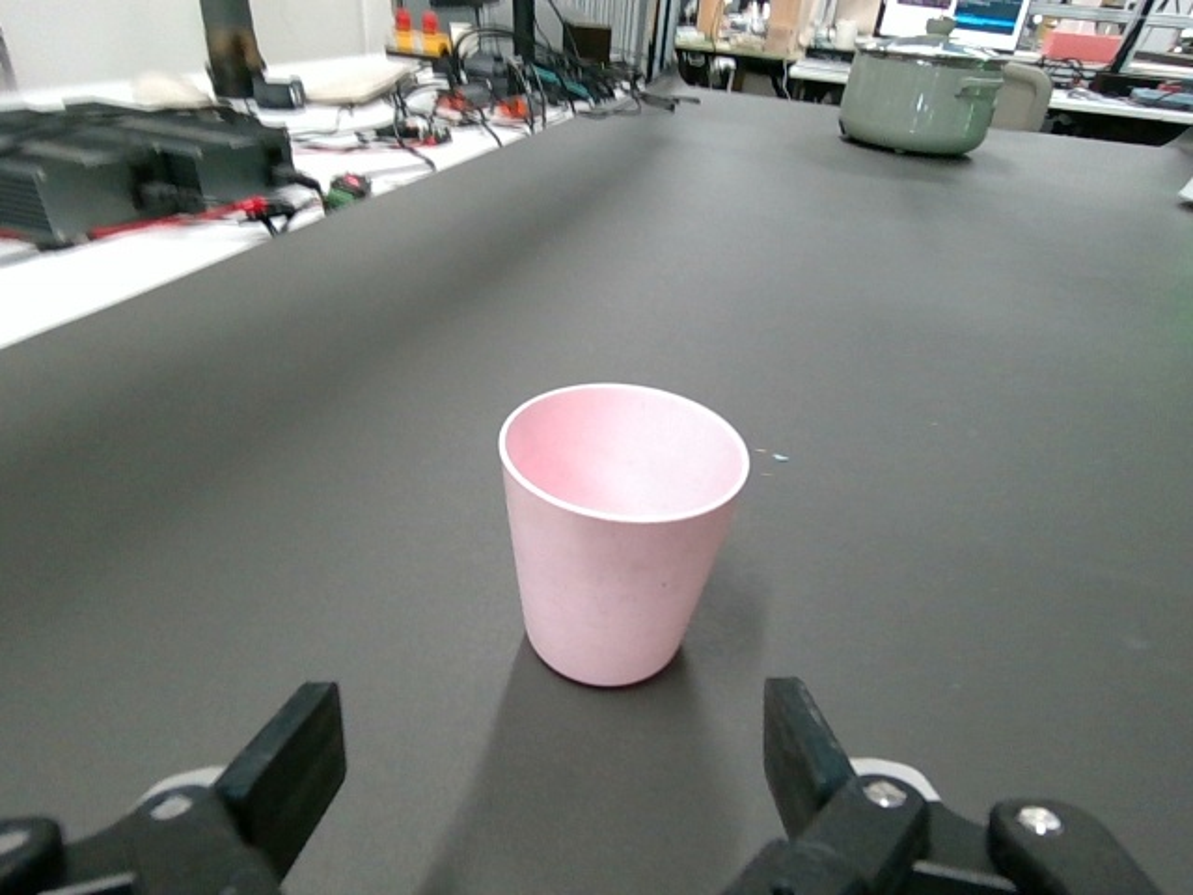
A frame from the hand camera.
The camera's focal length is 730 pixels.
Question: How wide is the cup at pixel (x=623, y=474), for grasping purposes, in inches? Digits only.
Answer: 2.5

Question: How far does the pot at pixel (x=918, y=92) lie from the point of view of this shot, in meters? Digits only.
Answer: 1.119

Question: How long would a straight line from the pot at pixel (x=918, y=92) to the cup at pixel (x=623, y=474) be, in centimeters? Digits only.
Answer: 114.3

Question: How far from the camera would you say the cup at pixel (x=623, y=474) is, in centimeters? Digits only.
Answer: 25.8

